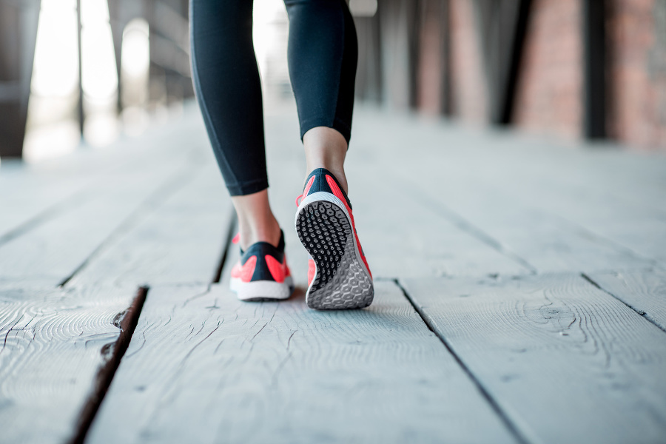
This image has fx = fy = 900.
| the running shoe at <332, 246> width (real) | 8 centimeters |
| camera depth of the legging cuff at <327, 124> | 146 centimeters |
